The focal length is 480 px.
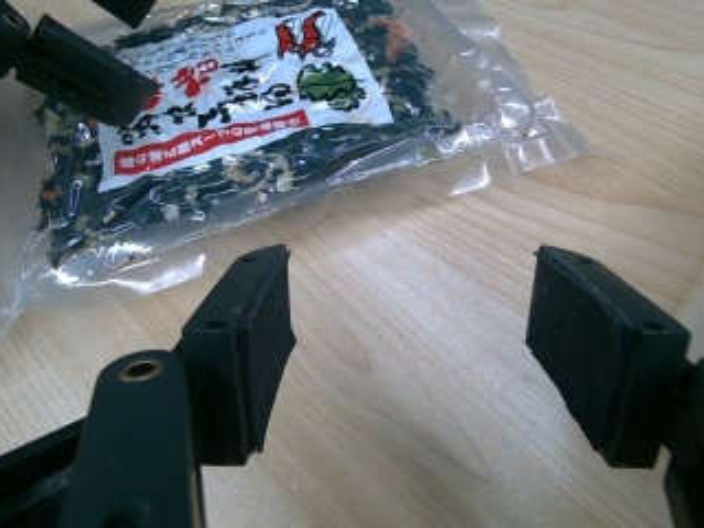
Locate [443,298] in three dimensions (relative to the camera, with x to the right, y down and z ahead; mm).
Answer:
(32, 12, 164)

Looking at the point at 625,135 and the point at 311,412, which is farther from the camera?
the point at 625,135

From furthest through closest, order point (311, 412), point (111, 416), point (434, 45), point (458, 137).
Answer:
point (434, 45)
point (458, 137)
point (311, 412)
point (111, 416)

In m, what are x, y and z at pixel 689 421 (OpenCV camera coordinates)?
(0.048, 0.022, 0.066)

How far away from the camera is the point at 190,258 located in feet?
0.597

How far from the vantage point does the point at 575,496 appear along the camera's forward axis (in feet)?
0.419

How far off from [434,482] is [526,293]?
0.070m

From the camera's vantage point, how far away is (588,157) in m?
0.195

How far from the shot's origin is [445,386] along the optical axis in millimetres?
147

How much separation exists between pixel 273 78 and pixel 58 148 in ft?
0.311

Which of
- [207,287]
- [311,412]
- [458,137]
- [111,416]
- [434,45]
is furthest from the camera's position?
[434,45]

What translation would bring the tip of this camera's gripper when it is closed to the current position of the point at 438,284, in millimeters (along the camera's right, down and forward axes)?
(18, 1, 55)

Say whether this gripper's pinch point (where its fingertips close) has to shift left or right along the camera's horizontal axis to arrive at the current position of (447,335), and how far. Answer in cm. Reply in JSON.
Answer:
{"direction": "right", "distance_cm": 1.9}

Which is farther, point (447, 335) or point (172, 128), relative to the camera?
point (172, 128)

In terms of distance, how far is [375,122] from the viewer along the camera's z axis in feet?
0.627

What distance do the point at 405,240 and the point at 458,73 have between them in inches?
3.92

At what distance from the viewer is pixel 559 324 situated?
92 millimetres

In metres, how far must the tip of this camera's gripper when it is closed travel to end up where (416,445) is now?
0.054

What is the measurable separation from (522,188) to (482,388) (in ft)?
0.281

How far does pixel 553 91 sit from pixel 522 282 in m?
0.109

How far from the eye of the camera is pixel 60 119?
21.3 centimetres

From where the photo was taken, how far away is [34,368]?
6.37 inches

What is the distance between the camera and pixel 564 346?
90 mm

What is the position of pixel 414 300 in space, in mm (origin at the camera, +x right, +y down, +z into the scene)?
(22, 12, 164)

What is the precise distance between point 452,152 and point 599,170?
0.061 metres

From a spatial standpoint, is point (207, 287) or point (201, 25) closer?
point (207, 287)

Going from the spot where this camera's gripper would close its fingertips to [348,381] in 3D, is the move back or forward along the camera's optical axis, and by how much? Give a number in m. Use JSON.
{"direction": "forward", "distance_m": 0.038}
